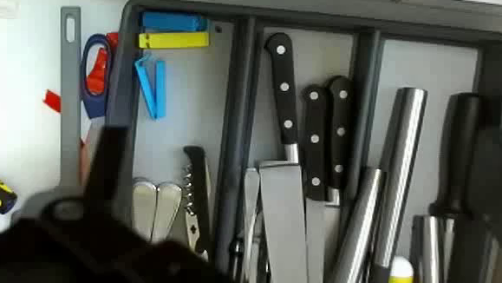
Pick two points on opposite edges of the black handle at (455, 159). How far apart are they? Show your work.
True size ≈ 11.0 cm
Endpoints: (448, 216), (465, 93)
Size in pixels = √((465 - 448)² + (216 - 93)²) = 124 px
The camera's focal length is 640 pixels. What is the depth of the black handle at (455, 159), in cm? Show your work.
Depth = focal length · true size / size in pixels = 640 · 11.0 / 124 = 56.8 cm
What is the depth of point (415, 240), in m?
0.576
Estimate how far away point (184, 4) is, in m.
0.563
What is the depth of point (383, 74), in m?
0.575
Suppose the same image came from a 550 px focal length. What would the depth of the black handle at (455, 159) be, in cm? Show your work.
Depth = focal length · true size / size in pixels = 550 · 11.0 / 124 = 48.8 cm
